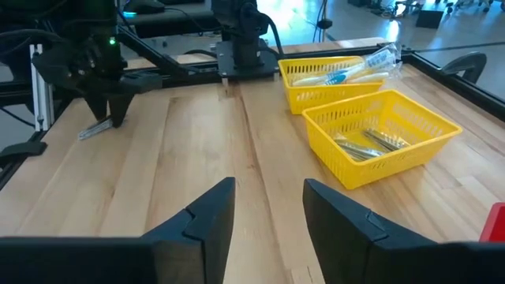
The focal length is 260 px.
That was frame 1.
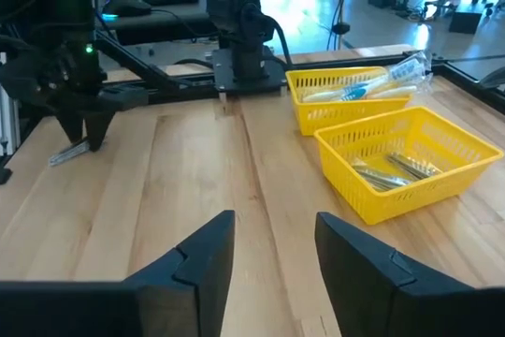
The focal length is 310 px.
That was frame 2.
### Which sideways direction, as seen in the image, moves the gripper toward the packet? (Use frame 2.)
left

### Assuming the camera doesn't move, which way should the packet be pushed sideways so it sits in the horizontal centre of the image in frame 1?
right

